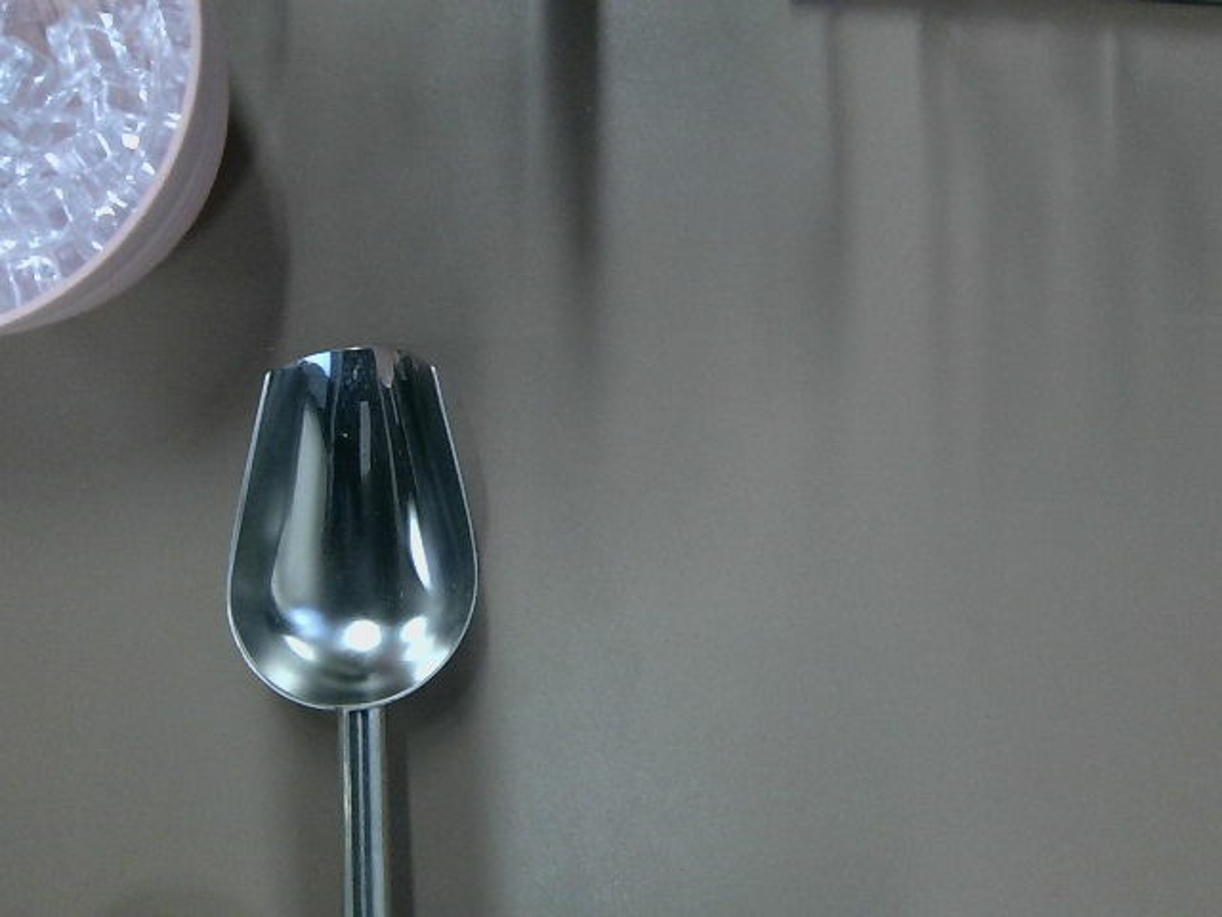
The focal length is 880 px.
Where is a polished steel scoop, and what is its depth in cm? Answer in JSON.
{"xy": [354, 545], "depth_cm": 36.0}
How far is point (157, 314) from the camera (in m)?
0.384
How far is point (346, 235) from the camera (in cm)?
38.6
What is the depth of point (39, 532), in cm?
38.3
